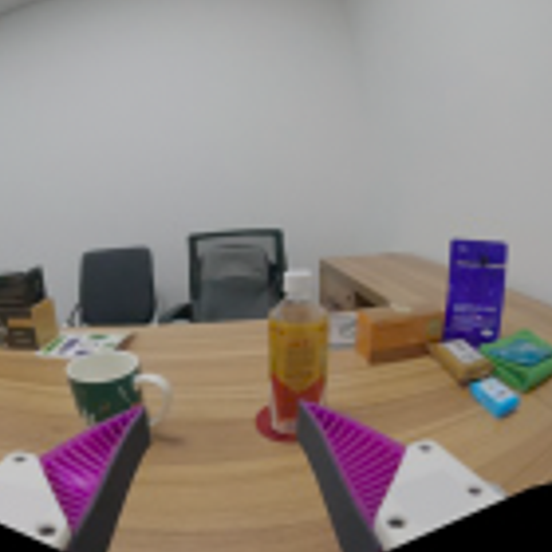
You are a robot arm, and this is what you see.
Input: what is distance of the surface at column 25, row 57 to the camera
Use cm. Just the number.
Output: 132.3
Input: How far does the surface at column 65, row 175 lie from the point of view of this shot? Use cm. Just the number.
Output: 155.1
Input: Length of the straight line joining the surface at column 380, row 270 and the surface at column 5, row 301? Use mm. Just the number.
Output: 1186
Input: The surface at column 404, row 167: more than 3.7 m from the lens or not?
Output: no
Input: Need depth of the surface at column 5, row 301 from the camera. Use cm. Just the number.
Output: 53.5
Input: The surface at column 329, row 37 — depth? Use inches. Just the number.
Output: 65.8
